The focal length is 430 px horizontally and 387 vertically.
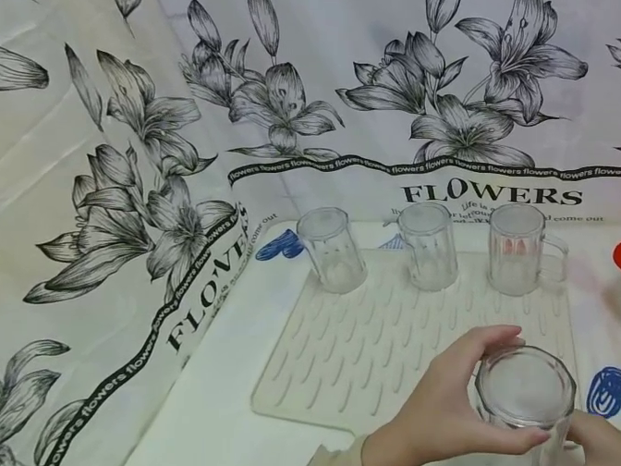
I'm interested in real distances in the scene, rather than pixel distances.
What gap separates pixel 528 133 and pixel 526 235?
0.519 feet

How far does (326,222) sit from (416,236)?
0.14m

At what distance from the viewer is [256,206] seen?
2.782ft

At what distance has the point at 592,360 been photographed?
479mm

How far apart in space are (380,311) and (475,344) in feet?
1.07

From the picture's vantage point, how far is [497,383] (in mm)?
312

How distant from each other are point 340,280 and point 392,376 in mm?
176

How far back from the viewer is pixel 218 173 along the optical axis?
673 millimetres

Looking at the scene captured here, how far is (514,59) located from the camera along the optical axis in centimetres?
46.9

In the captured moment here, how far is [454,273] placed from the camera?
627 millimetres

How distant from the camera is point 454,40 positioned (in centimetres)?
47.2

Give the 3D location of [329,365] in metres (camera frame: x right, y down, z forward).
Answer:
(0.028, 0.193, 0.596)

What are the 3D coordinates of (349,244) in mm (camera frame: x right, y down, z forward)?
(58, 18, 641)

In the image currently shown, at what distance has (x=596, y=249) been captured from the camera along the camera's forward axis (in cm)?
59.8

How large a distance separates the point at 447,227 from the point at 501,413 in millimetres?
312

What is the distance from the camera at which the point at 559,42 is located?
437 millimetres

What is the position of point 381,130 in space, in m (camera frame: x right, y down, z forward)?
(0.104, -0.171, 0.641)
